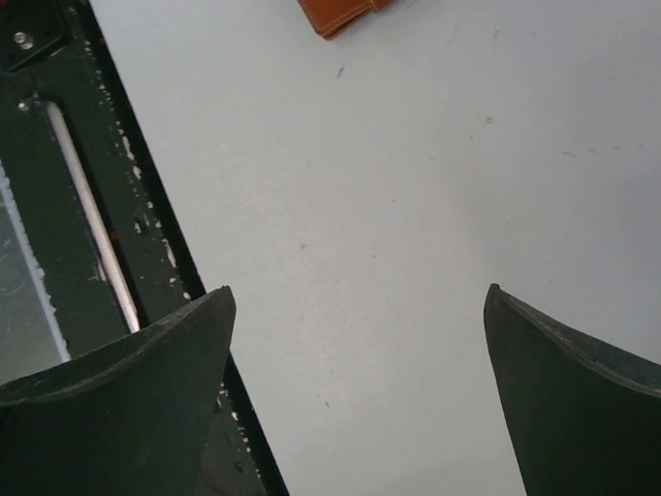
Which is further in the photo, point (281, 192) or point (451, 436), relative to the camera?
point (281, 192)

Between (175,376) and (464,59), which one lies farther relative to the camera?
(464,59)

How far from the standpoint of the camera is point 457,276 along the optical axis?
0.308 metres

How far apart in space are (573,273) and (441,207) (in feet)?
0.326

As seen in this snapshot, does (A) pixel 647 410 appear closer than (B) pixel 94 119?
Yes

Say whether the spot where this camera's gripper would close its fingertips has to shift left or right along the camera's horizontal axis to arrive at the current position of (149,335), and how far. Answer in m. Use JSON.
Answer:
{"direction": "left", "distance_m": 0.050}

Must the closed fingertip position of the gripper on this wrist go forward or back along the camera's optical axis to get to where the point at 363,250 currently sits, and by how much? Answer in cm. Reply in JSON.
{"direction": "forward", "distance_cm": 17.7}

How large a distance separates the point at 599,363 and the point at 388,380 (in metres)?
0.247

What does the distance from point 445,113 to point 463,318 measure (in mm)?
147

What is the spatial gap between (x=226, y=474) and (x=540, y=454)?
0.304m

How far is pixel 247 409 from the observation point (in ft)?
1.141

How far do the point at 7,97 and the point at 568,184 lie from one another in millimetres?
470

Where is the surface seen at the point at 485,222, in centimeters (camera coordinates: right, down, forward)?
(10.9, -1.8, 30.4)

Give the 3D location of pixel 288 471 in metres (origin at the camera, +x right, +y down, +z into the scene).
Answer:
(-0.031, 0.168, 0.335)

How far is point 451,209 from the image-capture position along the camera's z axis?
0.311 m

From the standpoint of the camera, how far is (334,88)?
0.337 metres

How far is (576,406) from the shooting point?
0.083 metres

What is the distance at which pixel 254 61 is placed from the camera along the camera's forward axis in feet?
1.165

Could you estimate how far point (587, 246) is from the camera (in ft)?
0.938

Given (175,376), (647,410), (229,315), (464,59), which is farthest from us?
(464,59)

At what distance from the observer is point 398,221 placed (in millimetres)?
320

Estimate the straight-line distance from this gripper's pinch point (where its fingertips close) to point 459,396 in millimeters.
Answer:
195

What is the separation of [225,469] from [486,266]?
249 millimetres

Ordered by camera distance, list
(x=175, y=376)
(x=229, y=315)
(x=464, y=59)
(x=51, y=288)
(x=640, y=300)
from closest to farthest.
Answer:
1. (x=175, y=376)
2. (x=229, y=315)
3. (x=640, y=300)
4. (x=464, y=59)
5. (x=51, y=288)

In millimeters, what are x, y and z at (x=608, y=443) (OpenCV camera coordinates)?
(47, 33, 72)

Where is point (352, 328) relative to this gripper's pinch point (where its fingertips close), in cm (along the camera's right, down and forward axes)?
(0.8, 4.2, 17.7)

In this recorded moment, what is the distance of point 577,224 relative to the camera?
28.8cm
